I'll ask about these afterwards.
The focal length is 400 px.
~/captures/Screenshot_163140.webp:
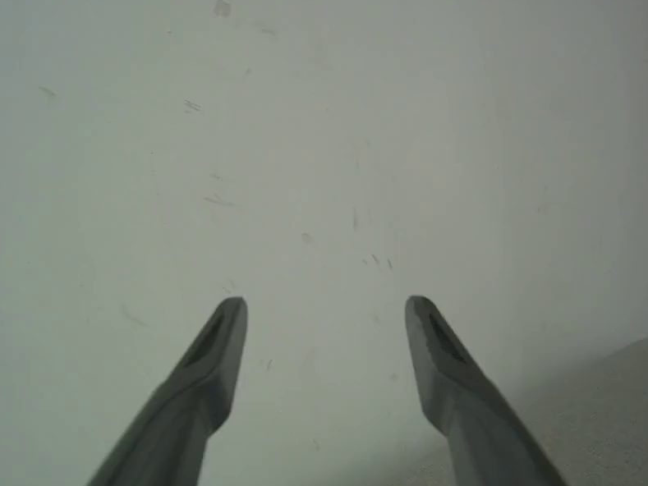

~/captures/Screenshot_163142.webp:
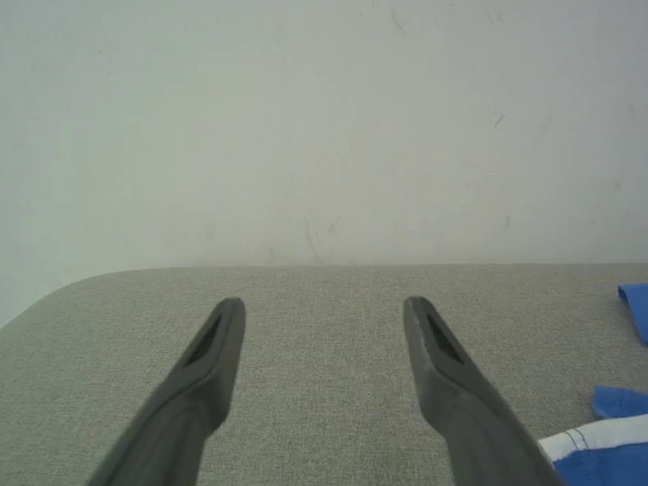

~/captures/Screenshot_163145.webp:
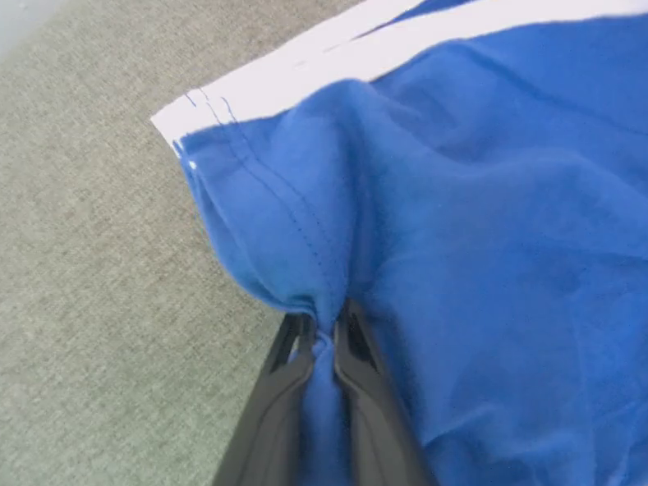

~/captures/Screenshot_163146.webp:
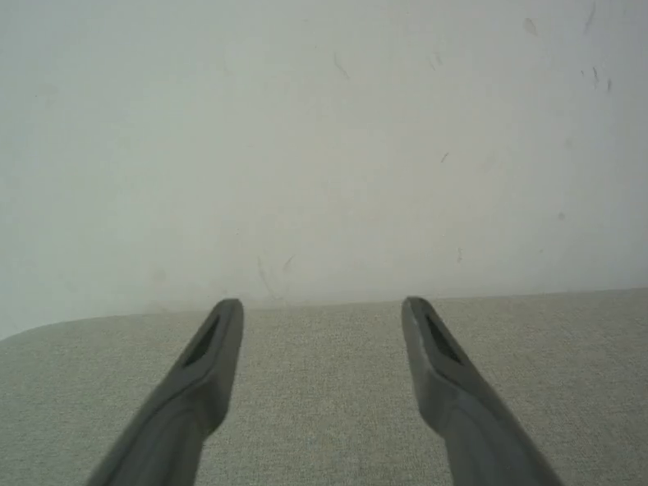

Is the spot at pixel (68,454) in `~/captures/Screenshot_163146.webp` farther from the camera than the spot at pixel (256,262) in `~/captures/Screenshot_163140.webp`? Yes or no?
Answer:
No.
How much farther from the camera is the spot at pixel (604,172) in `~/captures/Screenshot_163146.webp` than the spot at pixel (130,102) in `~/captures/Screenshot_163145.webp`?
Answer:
27.8cm.
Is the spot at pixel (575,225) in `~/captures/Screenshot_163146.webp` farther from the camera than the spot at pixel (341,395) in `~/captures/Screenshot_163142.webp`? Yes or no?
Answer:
Yes.
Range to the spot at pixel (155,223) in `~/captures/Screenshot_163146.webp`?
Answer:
47.7cm.
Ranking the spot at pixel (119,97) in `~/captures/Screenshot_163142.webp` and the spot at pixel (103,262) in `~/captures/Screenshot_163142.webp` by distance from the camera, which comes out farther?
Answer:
The spot at pixel (103,262) in `~/captures/Screenshot_163142.webp`.
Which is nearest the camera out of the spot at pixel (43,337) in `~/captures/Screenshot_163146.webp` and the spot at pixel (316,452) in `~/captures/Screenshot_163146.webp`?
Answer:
The spot at pixel (316,452) in `~/captures/Screenshot_163146.webp`.
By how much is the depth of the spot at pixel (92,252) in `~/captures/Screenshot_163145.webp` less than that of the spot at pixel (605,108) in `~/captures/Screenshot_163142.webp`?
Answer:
26.0cm.
